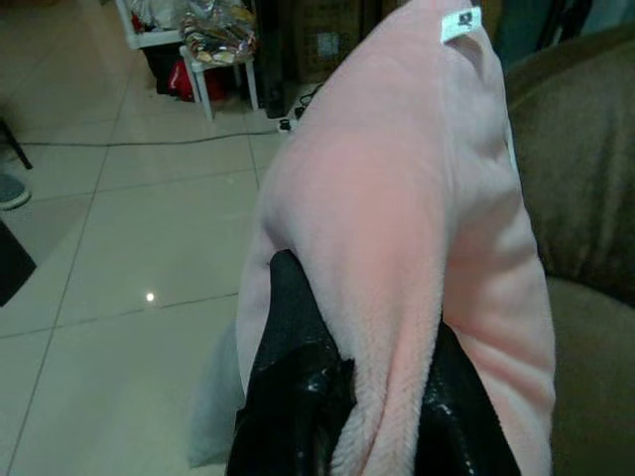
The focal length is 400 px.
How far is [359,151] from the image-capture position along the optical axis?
8.7cm

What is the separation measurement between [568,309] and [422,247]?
1.840 feet

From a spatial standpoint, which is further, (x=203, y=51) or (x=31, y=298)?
(x=203, y=51)

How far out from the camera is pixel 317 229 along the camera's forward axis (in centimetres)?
7.3

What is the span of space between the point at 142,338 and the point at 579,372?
2.911 ft

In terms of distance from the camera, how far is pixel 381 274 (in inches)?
2.46

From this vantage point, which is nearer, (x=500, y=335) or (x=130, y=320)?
(x=500, y=335)

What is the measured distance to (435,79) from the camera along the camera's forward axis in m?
0.132

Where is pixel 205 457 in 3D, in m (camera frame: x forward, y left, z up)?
(0.731, 0.206, -0.403)

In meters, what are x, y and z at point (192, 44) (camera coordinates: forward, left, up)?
(1.511, 0.476, 0.726)

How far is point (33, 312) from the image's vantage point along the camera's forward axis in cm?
103.2

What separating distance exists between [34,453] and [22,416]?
0.308 feet

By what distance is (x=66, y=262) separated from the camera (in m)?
1.153

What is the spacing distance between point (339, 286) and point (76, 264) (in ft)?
4.226

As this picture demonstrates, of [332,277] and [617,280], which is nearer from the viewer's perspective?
[332,277]

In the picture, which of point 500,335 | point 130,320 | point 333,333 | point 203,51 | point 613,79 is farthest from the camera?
point 203,51

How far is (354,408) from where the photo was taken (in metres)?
0.057

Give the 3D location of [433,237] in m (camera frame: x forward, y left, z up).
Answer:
(0.068, -0.019, 0.000)

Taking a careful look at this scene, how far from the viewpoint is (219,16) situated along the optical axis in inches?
56.86

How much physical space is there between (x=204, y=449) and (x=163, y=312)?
39.8 cm

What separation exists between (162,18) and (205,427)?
1723mm

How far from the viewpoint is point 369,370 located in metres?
0.058

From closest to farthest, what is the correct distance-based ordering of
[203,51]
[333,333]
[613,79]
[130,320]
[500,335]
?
[333,333] < [500,335] < [613,79] < [130,320] < [203,51]
